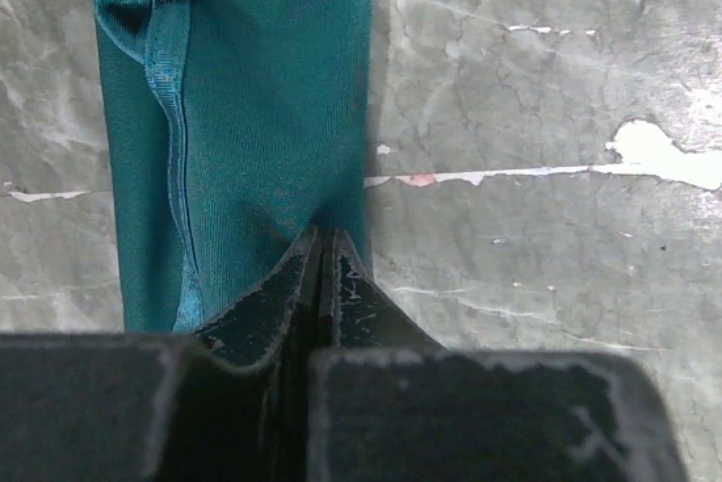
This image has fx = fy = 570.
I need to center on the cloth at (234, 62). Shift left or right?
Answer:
Left, that's it.
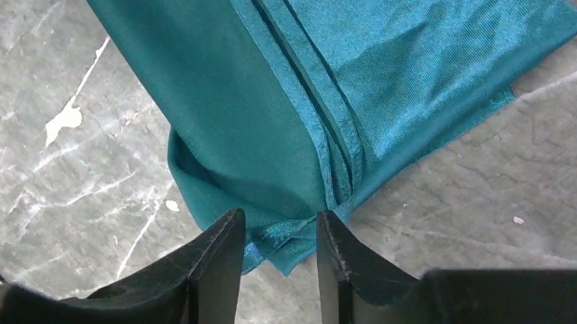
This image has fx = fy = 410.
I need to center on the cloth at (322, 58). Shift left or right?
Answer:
Right, that's it.
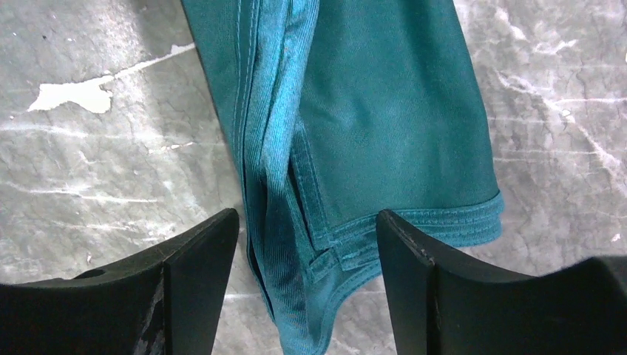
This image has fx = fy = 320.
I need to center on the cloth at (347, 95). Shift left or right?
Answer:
Right, that's it.
